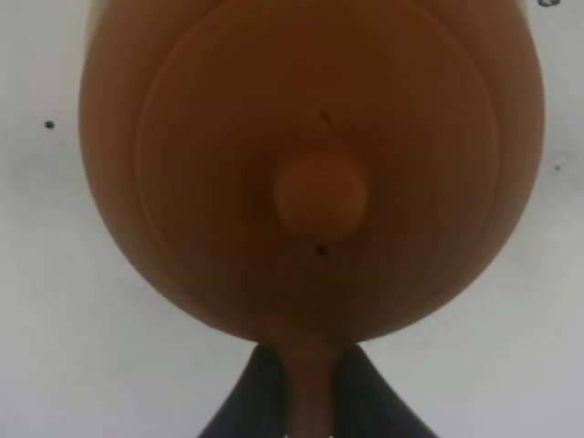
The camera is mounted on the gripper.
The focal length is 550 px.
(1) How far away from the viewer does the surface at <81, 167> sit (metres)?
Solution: 0.170 metres
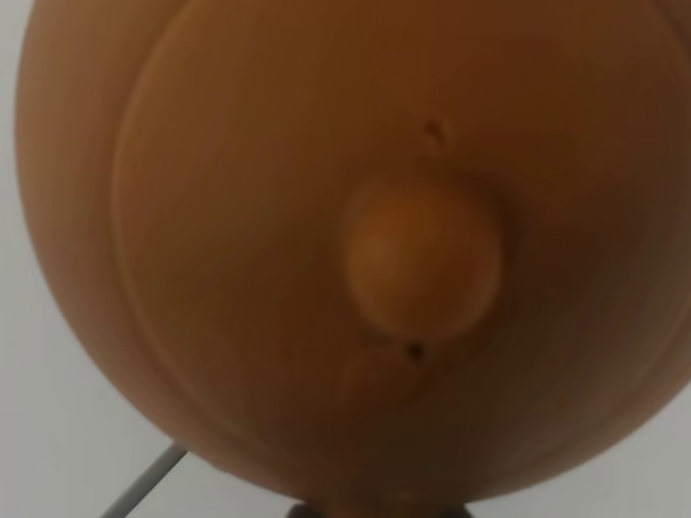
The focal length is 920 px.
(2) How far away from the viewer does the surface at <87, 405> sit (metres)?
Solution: 0.220 metres
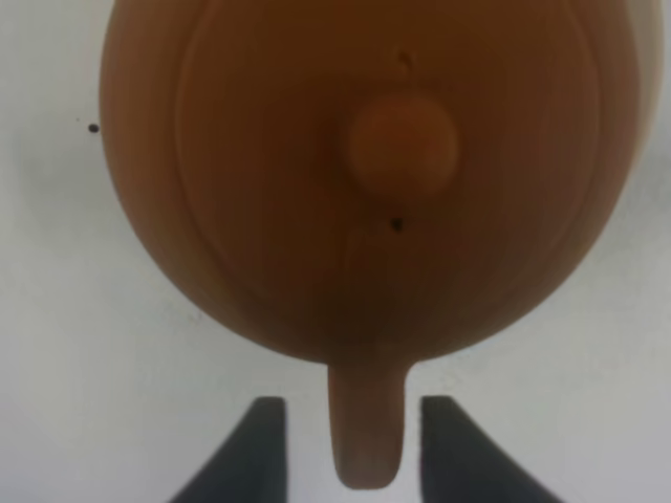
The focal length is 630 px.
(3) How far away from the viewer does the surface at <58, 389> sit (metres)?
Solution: 0.196 metres
